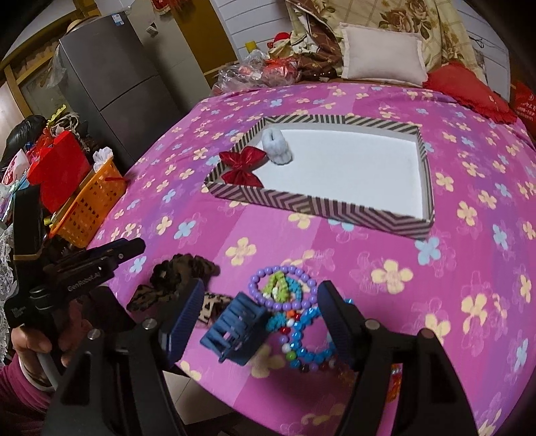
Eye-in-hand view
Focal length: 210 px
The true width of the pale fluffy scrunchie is four centimetres.
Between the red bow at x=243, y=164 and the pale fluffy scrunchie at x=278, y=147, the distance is seven centimetres.
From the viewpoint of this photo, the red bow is thirty-four centimetres away.
